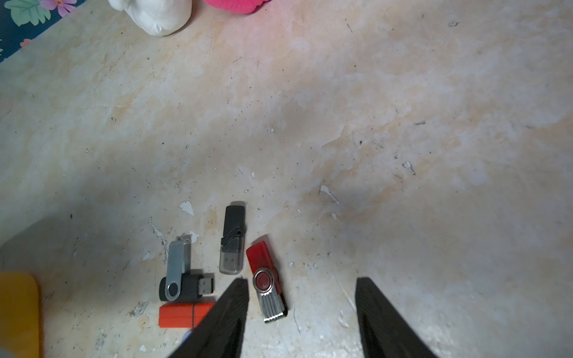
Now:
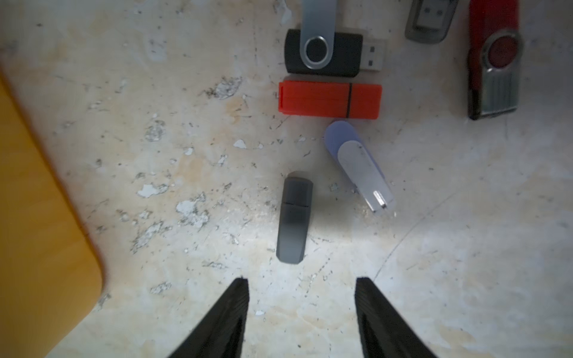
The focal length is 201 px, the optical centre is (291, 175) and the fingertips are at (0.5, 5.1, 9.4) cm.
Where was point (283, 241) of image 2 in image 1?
out of view
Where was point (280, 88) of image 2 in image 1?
[160, 311]
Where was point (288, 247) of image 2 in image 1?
out of view
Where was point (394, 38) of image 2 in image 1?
[218, 272]
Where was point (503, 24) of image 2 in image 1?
[259, 265]
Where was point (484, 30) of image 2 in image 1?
[252, 269]
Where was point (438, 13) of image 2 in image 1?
[231, 260]
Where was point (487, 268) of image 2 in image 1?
out of view
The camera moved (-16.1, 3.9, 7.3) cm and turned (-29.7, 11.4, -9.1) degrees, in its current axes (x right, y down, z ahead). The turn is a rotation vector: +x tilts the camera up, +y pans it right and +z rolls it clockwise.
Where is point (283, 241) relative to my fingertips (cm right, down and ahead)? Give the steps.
Match in image 1: out of view, so can't triangulate
Depth ≈ 13.0 cm
Right of the camera ≈ -0.5 cm
Down from the camera ≈ 3.9 cm
From the fingertips = (right, down, depth) - fingertips = (-0.5, 3.9, 13.0) - (0.5, 5.1, 9.4) = (-1.0, -1.2, 3.6) cm
Between the fingers? no
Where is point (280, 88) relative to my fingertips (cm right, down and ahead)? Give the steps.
Match in image 1: (160, 311)
Lens distortion: small
Corrected for the turn = (160, 311) rotated by (29.7, -11.4, 9.1) degrees = (111, 177)
Parallax in x = 111 - 280 = -169 px
Pixels from centre = 111 - 291 = -180 px
Depth = (focal length * move right - pixels from centre * move ahead) / parallax = (201 * (-16.1) - (-180) * 7.3) / (-169) = (-3236.1 - (-1314)) / (-169) = -1922.1 / (-169) = 11.4 cm
Right of the camera ≈ -0.6 cm
Down from the camera ≈ -4.6 cm
From the fingertips = (right, down, depth) - fingertips = (-0.6, -4.6, 11.4) - (0.5, 5.1, 9.4) = (-1.1, -9.7, 2.0) cm
Between the fingers? no
